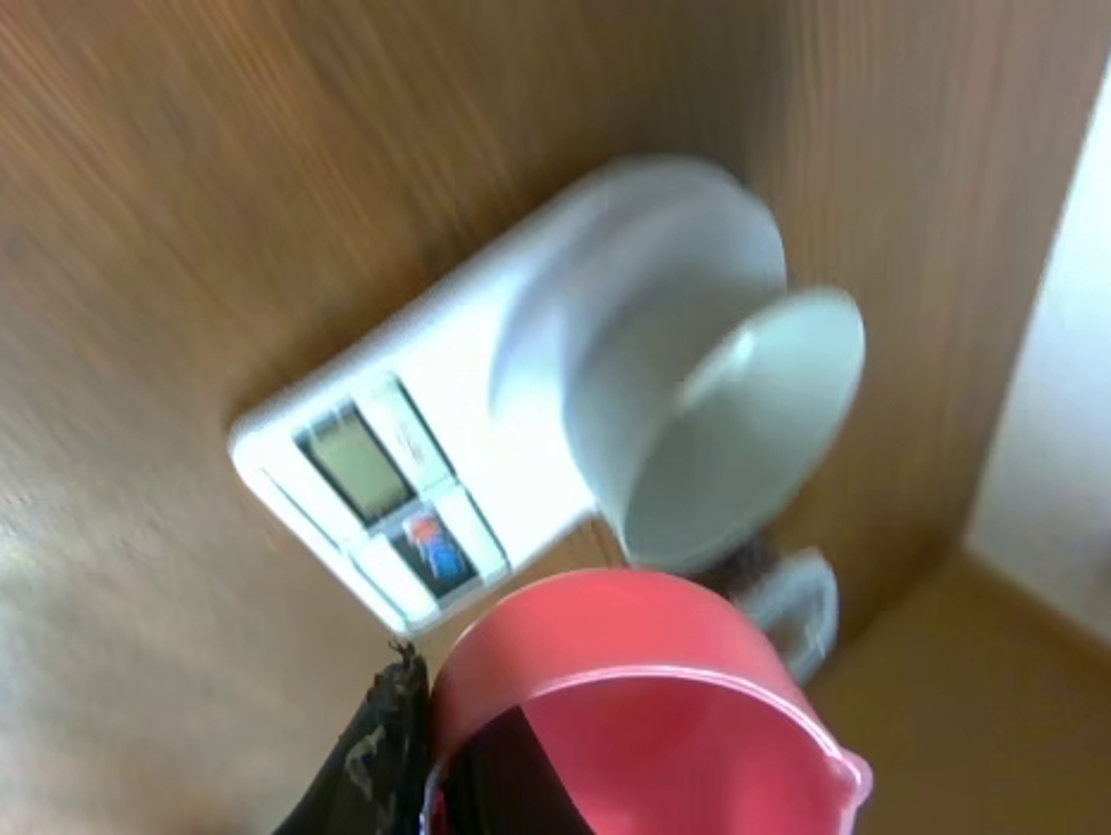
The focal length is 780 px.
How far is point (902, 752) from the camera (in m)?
0.870
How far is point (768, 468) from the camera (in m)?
0.329
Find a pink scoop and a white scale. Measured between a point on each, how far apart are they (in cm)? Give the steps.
Pink scoop: pixel (706, 771), depth ≈ 10.3 cm
White scale: pixel (420, 456), depth ≈ 29.3 cm
Gap across the image ≈ 5.9 cm
Depth gap = 29.3 − 10.3 = 19.0 cm
Total distance = √(gap across the image² + depth gap²) = √(5.9² + 19.0²) = 19.9 cm
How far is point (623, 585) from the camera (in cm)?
9.1
